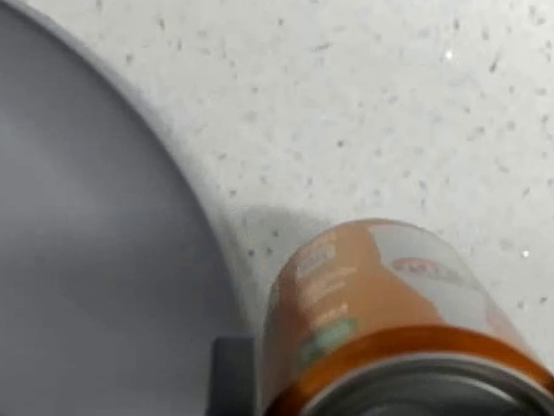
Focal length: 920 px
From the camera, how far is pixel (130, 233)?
27.5 centimeters
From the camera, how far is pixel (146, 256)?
27.6 centimeters
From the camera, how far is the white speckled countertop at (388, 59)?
27.0 centimeters
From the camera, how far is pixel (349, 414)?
14.2 centimeters
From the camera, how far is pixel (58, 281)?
28.0 centimeters
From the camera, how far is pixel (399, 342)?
14.3 centimeters
